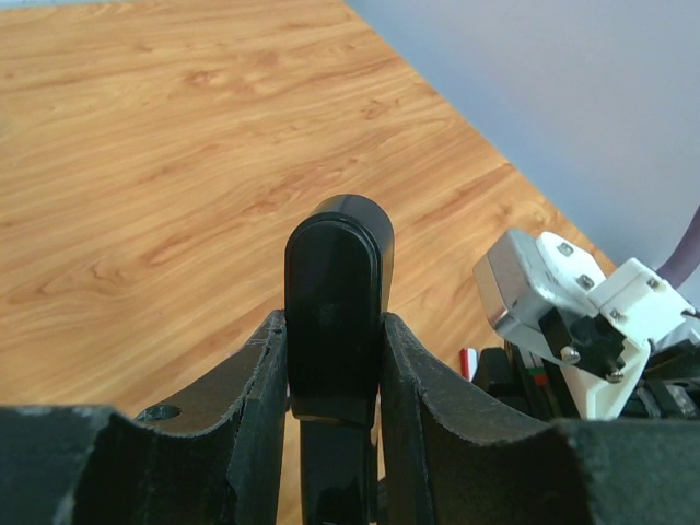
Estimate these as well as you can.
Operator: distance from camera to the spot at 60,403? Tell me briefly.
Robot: Roughly 32.3 cm from the viewpoint.
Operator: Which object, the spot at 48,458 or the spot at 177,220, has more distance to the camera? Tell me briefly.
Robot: The spot at 177,220, by depth.
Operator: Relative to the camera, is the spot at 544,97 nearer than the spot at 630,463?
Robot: No.
